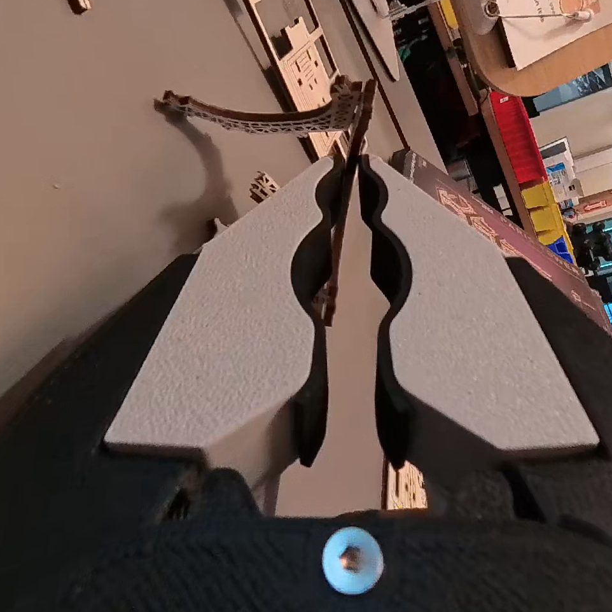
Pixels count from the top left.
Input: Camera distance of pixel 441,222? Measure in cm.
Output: I'd say 10.0cm.
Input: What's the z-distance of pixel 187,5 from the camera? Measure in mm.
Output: 170mm from the camera.
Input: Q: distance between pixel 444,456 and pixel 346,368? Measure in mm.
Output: roughly 144mm
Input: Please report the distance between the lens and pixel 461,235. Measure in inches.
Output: I'd estimate 3.8in.
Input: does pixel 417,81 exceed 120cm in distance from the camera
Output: Yes.
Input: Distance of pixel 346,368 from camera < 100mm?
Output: No.
